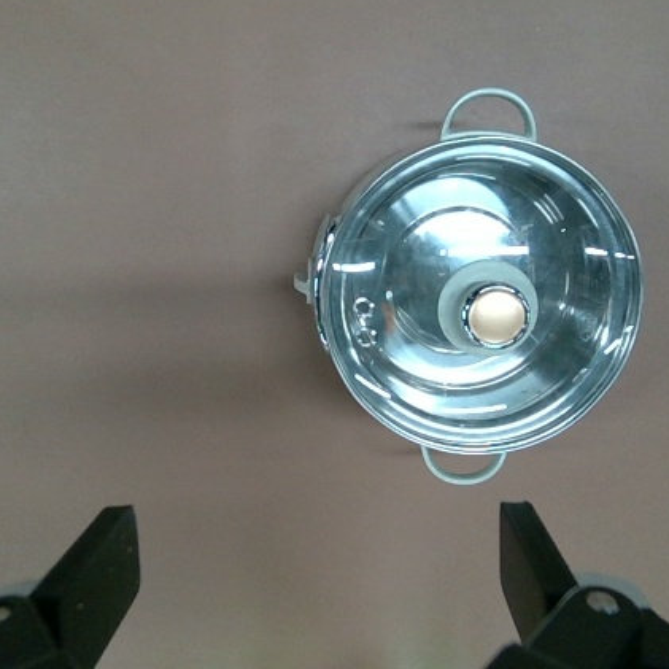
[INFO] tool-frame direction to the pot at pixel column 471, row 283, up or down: Up.
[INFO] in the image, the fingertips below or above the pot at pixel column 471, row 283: Below.
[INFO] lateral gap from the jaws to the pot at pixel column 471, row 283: Right by 0.089 m.
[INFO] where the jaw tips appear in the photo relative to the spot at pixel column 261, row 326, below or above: Below.
